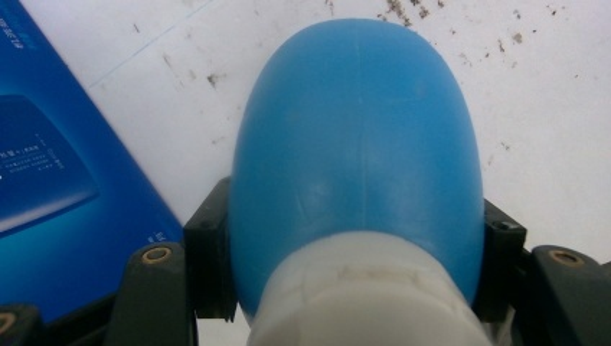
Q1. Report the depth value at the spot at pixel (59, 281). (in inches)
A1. 5.8 in

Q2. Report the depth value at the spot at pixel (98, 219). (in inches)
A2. 7.1 in

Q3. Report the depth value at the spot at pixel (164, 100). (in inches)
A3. 8.6 in

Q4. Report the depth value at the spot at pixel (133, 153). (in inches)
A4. 9.1 in

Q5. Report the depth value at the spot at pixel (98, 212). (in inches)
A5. 7.2 in

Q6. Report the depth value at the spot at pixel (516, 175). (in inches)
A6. 8.6 in

